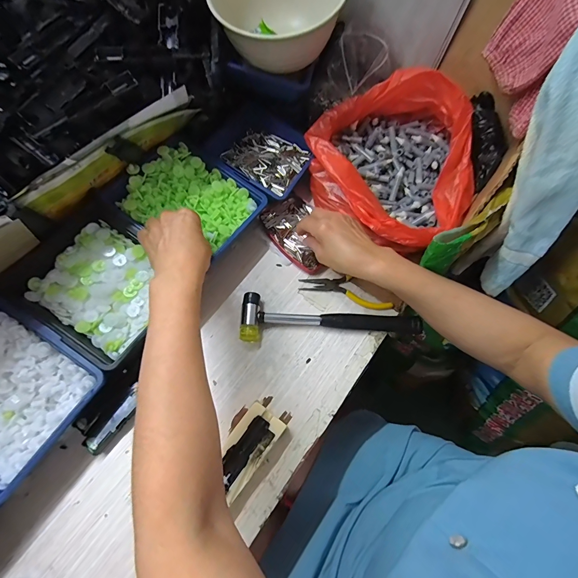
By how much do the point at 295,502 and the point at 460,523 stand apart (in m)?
0.269

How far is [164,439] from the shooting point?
215 millimetres

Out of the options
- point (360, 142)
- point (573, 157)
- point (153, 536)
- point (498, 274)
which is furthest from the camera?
point (360, 142)

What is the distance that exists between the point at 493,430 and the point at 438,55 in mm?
904

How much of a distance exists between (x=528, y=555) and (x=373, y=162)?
464mm

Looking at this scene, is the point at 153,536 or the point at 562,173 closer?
the point at 153,536

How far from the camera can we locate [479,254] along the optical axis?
0.446 m

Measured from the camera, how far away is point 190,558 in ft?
0.587

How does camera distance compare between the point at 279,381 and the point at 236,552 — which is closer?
the point at 236,552

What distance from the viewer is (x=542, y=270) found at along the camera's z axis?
1.563ft

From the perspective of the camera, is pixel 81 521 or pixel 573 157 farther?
pixel 81 521

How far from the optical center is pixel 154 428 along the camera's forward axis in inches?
8.69

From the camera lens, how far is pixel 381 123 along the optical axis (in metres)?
0.504

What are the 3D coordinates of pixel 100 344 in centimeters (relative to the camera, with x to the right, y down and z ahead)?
(-21.5, 6.4, 37.0)

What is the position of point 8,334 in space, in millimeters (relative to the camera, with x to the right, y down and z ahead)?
(-301, 49, 347)

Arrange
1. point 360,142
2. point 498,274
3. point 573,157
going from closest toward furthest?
1. point 573,157
2. point 498,274
3. point 360,142

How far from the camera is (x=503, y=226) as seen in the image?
1.274 feet

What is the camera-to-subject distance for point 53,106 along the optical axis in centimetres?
34.3

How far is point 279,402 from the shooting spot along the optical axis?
1.283 ft

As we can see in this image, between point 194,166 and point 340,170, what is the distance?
0.201m

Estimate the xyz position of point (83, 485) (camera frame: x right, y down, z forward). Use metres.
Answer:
(-0.224, 0.215, 0.353)

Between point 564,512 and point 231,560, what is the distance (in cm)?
22.0

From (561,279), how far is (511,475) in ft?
1.045
